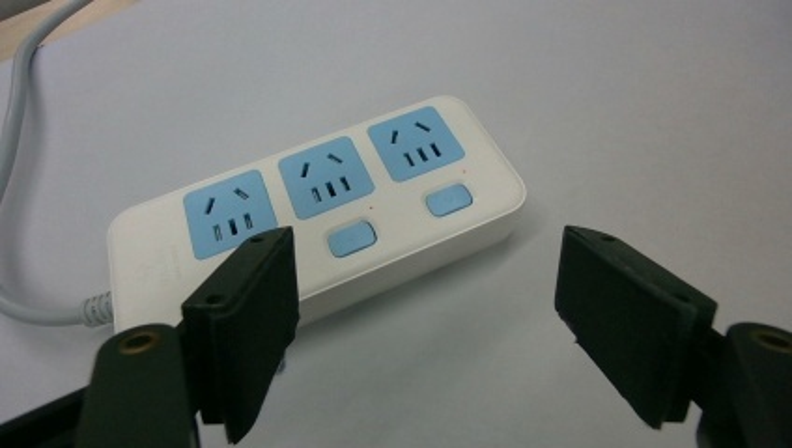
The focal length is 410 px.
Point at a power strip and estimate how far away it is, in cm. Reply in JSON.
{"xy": [396, 195], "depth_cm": 16.8}
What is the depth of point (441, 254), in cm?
16.7
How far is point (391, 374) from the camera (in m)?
0.16
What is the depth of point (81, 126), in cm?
23.7
